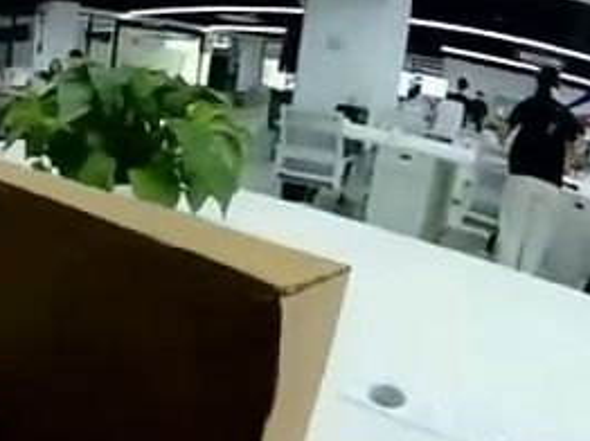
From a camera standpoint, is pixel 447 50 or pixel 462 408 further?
pixel 447 50

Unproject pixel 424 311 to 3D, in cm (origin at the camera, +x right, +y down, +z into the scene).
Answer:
(19.3, 13.2, 67.8)

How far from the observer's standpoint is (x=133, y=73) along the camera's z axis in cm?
57.9

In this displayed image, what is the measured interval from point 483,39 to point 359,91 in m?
2.055

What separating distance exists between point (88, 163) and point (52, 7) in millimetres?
6209

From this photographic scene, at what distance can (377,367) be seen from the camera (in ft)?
1.692

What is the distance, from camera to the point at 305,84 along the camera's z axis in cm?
543.6

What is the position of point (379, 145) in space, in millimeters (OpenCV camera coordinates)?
(565, -502, 3120)

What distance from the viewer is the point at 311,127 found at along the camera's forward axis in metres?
3.352

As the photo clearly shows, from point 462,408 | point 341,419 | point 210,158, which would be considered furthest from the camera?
point 210,158

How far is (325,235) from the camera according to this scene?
0.958m

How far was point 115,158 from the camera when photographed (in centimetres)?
57.5

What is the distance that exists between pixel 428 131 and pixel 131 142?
5.051 meters

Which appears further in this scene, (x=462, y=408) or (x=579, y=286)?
(x=579, y=286)

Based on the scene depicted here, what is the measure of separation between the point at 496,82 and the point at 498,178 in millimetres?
3691

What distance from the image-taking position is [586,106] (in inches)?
215.52

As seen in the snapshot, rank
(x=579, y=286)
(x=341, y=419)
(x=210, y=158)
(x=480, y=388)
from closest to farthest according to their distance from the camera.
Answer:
(x=341, y=419), (x=480, y=388), (x=210, y=158), (x=579, y=286)

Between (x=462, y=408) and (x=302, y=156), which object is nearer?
(x=462, y=408)

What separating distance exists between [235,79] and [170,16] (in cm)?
120.8

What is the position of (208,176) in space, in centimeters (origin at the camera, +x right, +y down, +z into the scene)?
(-11.8, -6.1, 64.7)

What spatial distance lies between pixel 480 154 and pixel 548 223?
638 mm

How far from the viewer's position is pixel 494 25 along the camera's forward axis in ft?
17.989

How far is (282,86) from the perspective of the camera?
18.643 ft
